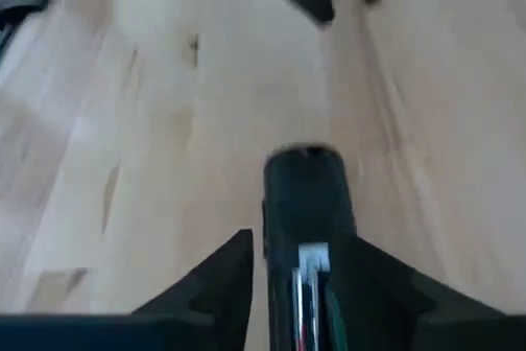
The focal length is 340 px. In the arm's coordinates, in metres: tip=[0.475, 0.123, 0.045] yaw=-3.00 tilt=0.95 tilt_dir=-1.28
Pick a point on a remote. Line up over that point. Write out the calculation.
Remote: at (308, 226)
Where the gripper would land: (305, 273)
Offset right in the image ≈ 0.003 m
Offset up in the image ≈ 0.020 m
Image right, in the arm's axes = (cos(yaw), sin(yaw)) = (cos(-3.00), sin(-3.00)) = (-0.990, -0.141)
Image up, in the arm's axes = (-sin(yaw), cos(yaw)) = (0.141, -0.990)
Move = offset right · image right + offset up · image up = 0.003 · (-0.990, -0.141) + 0.020 · (0.141, -0.990) = (0.000, -0.020) m
New position = tip + move = (0.475, 0.123) + (0.000, -0.020) = (0.475, 0.103) m
Length of the move = √(0.000² + (-0.020)²) = 0.02000 m
Already lined up (within 0.02 m)? 0.02000 ≥ 0.02, so no
